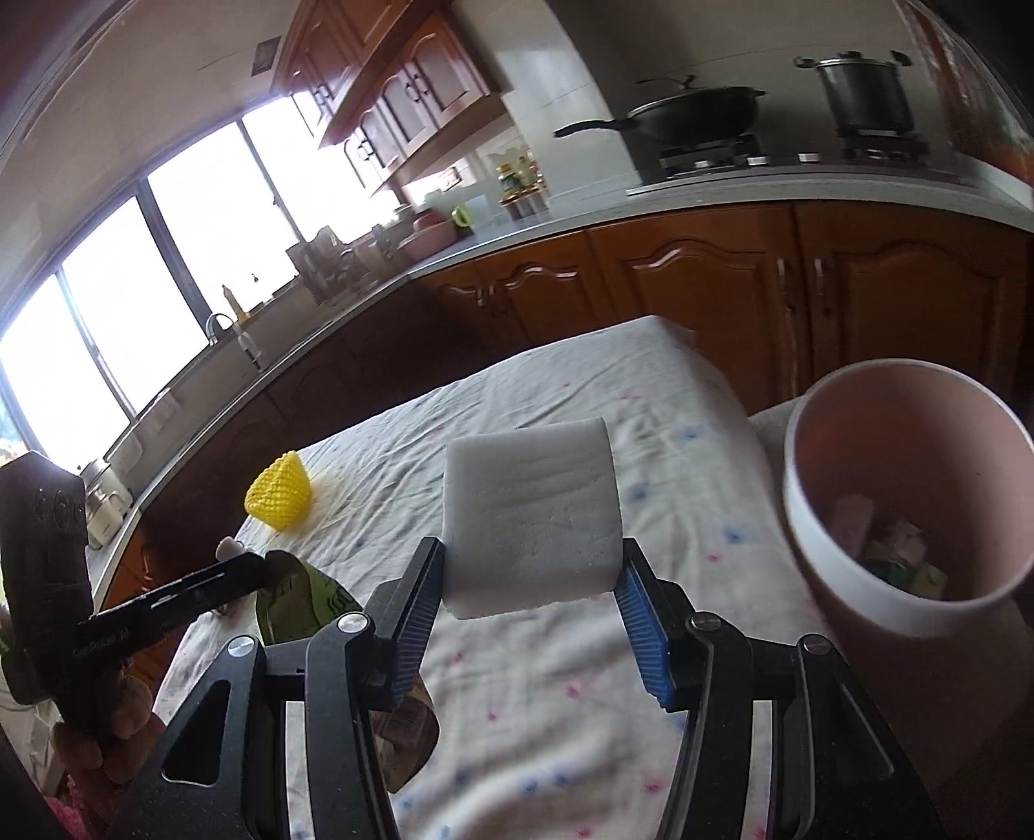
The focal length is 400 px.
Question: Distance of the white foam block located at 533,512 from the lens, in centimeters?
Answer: It's about 11.5 cm away.

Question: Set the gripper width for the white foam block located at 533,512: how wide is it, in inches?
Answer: About 2.1 in, judging by the image.

